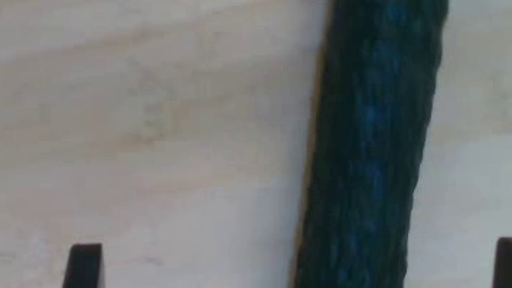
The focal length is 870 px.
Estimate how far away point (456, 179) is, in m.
0.317
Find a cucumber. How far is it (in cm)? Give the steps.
Location: (382, 54)
Opposite edges: (321, 77), (431, 95)
Apparent size = sqrt((431 - 321)**2 + (95 - 77)**2) = 111 px
Real size ~ 3.8 cm
Distance = focal length * real size / apparent size = 870 * 3.8 / 111 = 29.8 cm
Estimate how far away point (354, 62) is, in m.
0.312
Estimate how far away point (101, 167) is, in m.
0.347
